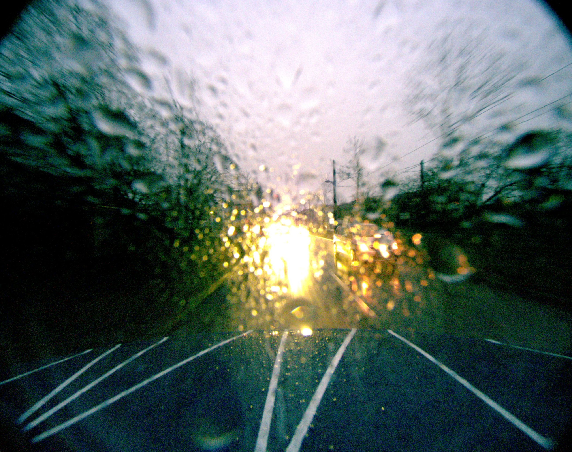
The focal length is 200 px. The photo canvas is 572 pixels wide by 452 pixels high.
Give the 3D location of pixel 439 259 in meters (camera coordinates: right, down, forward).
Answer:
(6.21, 1.26, 8.19)

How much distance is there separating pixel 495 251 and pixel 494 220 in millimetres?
22317

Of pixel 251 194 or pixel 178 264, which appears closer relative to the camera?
pixel 178 264

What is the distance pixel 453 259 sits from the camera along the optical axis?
826cm

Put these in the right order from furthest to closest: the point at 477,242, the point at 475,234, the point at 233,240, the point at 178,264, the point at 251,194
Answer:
1. the point at 475,234
2. the point at 233,240
3. the point at 251,194
4. the point at 477,242
5. the point at 178,264

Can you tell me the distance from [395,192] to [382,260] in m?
22.8

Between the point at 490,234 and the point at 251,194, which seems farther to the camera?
the point at 490,234

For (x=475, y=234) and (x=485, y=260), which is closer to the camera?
(x=485, y=260)

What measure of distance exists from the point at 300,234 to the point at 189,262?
26875 millimetres

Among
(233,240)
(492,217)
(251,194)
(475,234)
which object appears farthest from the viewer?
(492,217)

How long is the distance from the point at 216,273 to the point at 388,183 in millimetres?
28547

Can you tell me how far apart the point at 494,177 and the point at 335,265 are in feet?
98.8

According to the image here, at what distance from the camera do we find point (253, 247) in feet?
47.0

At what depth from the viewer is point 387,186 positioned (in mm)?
28974

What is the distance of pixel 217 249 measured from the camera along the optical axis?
1256 centimetres

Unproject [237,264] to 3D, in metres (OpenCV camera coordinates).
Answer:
(-2.09, 1.50, 8.40)

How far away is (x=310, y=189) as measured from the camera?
25871 mm

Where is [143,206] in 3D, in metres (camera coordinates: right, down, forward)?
(-11.85, -1.78, 16.60)

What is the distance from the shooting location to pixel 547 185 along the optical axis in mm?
20174

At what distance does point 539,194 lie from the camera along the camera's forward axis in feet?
73.2

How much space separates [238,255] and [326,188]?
65.0 ft

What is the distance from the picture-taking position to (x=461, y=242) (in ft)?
49.9

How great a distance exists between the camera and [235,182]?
29986 millimetres
